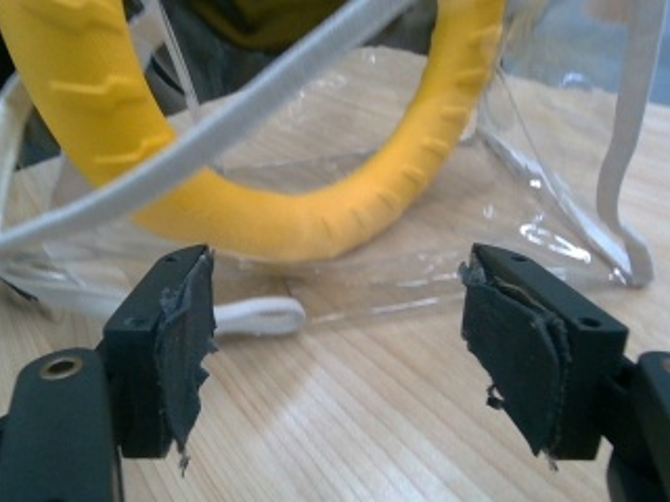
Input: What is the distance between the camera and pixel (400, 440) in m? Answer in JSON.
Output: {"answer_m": 0.194}
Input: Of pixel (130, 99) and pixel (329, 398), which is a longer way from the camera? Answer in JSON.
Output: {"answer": "pixel (329, 398)"}
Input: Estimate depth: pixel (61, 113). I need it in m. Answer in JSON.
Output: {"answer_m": 0.158}
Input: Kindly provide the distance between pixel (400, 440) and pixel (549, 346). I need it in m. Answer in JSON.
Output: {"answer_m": 0.135}
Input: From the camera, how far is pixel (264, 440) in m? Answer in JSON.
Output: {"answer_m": 0.198}
